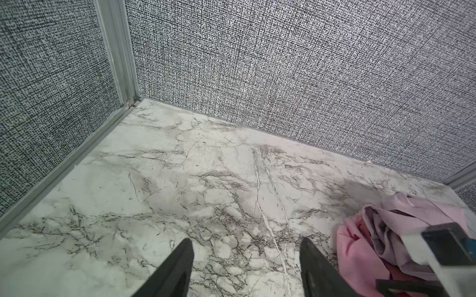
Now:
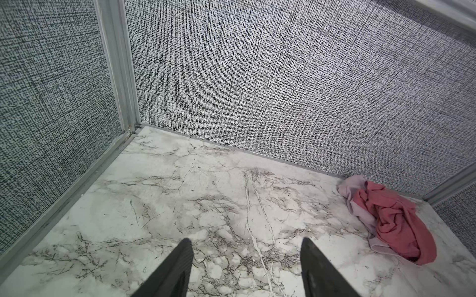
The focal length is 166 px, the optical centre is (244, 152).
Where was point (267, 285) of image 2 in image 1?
[281, 266]
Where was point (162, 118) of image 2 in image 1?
[163, 91]
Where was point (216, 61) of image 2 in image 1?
[222, 20]
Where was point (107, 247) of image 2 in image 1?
[103, 222]
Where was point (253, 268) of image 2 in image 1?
[265, 248]
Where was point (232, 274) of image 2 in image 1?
[242, 254]
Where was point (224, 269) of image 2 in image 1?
[233, 248]
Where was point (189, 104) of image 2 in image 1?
[192, 74]
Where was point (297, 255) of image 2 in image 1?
[313, 236]
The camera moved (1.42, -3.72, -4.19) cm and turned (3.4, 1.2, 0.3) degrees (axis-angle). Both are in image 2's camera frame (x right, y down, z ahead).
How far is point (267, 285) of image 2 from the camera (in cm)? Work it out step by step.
Match in image 1: (281, 266)
Lens distortion: small, but non-square pixels can throw off triangulation
Depth ≈ 31.6 cm
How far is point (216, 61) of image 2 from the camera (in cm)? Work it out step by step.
Match in image 1: (222, 20)
Lens distortion: small, but non-square pixels can throw off triangulation
Depth ≈ 44.2 cm
